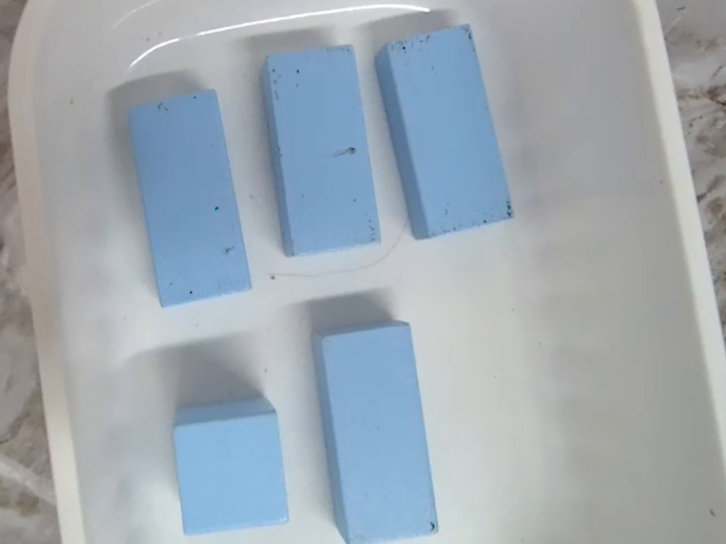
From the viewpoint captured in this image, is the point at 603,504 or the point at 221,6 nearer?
the point at 221,6

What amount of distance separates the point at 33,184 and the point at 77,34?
44 mm

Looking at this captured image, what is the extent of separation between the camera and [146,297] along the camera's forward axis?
8.71 inches

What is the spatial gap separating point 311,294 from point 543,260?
7.6 centimetres

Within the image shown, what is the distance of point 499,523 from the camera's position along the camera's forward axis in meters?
0.252

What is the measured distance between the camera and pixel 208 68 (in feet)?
0.740

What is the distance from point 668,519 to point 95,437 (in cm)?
15.6

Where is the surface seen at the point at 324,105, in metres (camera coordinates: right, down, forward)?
(-0.014, -0.049, 0.222)

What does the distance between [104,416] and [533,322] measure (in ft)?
0.463

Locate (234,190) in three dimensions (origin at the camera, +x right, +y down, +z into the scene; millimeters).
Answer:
(-43, -25, 228)

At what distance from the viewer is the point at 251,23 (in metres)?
0.229

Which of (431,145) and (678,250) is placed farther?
(431,145)

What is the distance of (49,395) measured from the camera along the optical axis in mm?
157

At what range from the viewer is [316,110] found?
0.725 feet

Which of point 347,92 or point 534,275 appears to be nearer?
point 347,92

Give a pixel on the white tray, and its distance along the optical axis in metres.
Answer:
(681, 322), 0.201 metres

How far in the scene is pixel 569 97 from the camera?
0.726 ft

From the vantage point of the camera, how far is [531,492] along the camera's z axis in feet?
0.834
